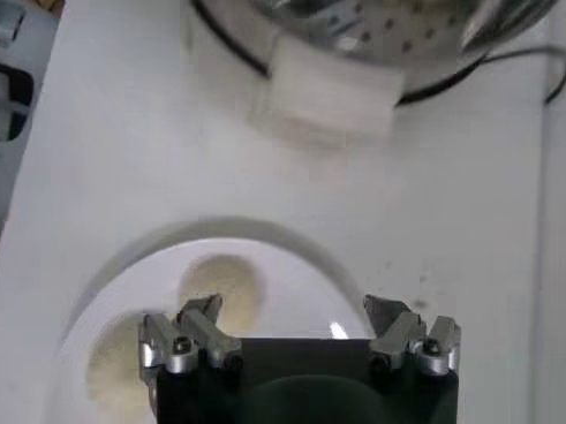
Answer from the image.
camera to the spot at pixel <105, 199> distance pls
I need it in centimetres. roughly 38.8 centimetres
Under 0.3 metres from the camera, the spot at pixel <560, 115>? no
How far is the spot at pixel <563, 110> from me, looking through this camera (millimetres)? roughly 472 millimetres
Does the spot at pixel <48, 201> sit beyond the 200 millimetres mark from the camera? yes
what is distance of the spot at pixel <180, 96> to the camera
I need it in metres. roughly 0.415 metres
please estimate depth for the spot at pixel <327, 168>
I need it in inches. roughly 17.1 inches
